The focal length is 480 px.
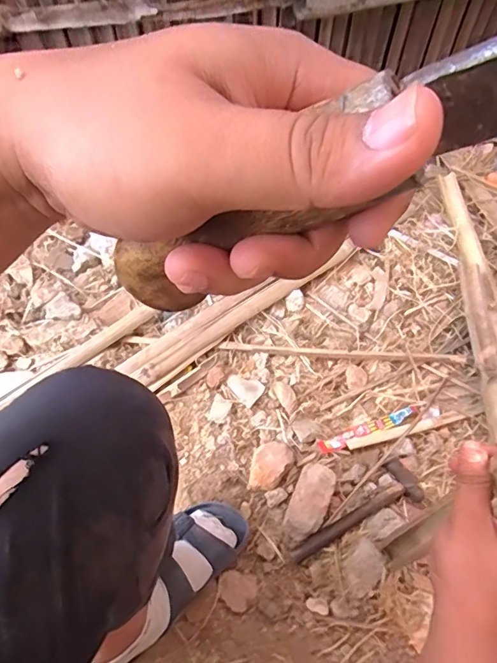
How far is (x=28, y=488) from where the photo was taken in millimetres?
344

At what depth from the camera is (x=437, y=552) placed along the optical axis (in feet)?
1.123

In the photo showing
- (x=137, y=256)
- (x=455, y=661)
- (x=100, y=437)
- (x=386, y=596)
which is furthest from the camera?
(x=386, y=596)

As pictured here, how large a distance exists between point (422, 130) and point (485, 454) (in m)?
0.324

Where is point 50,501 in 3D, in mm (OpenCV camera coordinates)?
(-143, 122, 344)

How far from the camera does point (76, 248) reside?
973mm

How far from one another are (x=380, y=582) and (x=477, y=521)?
1.344 feet

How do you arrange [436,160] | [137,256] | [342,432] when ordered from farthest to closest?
[436,160] > [342,432] > [137,256]

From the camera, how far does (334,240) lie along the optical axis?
16.1cm

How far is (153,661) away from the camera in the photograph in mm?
665

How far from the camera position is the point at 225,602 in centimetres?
68.4

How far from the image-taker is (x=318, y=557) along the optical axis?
0.703 meters

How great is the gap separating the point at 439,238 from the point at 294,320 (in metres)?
0.370

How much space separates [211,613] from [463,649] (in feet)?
1.562

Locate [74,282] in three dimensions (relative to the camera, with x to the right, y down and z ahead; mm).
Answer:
(-346, -97, 947)

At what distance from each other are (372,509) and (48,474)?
535 millimetres

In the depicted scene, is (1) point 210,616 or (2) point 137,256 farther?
(1) point 210,616

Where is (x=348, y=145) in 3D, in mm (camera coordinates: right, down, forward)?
(22, -42, 107)

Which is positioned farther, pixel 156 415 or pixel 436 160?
pixel 436 160

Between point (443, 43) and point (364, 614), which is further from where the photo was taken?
point (443, 43)

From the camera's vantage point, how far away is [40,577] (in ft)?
1.115

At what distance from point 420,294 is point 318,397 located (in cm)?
29.9

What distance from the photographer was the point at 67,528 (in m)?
0.349
